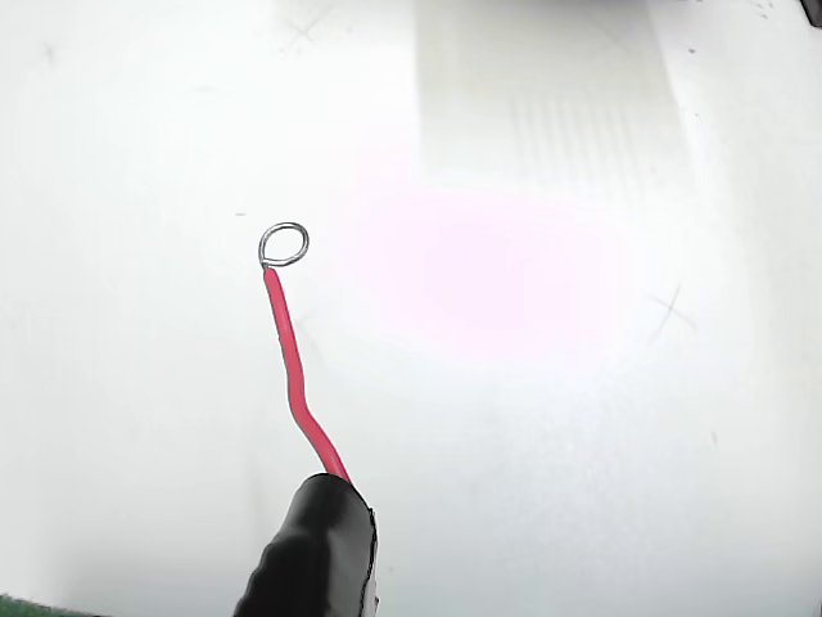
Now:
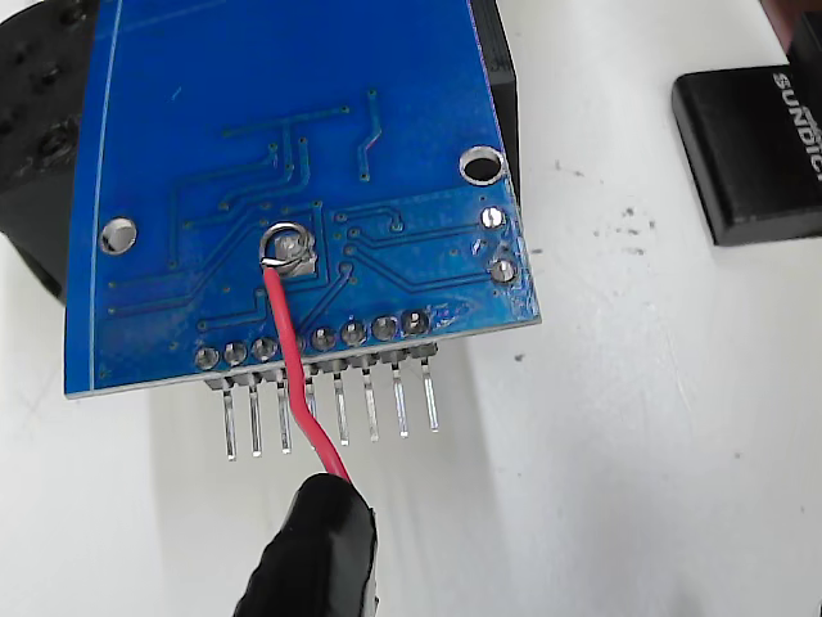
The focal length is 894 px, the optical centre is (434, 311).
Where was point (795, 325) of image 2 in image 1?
out of view
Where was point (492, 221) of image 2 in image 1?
out of view
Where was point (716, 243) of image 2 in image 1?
[812, 24]
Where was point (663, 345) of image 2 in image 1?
[780, 66]
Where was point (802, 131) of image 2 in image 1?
out of view
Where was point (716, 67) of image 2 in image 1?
out of view
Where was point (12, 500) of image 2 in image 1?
[280, 88]
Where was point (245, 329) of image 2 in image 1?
out of view
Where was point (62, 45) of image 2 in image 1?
out of view
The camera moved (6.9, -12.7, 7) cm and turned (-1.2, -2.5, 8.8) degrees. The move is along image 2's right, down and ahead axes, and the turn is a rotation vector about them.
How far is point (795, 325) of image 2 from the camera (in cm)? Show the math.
Same point in image 1: out of view, so can't triangulate
Depth by eye ≈ 21.9 cm
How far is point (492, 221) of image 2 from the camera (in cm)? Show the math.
Same point in image 1: out of view, so can't triangulate
Depth by eye ≈ 15.5 cm
